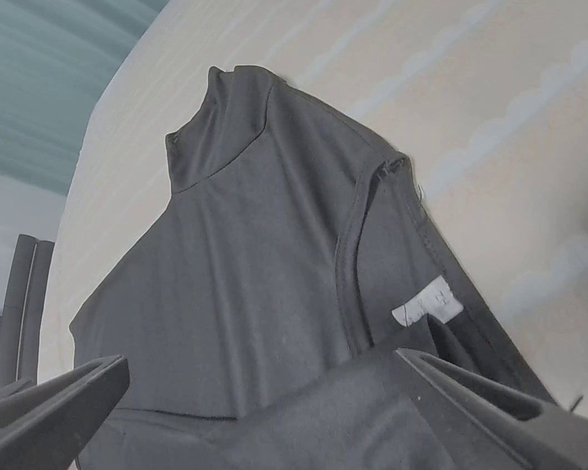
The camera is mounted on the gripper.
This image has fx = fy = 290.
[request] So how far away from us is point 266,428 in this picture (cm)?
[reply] 16.8cm.
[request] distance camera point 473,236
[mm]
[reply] 140mm.
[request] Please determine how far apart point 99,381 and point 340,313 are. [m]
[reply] 0.130m.
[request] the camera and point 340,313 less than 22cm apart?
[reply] Yes.
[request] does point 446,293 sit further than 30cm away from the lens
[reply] No.
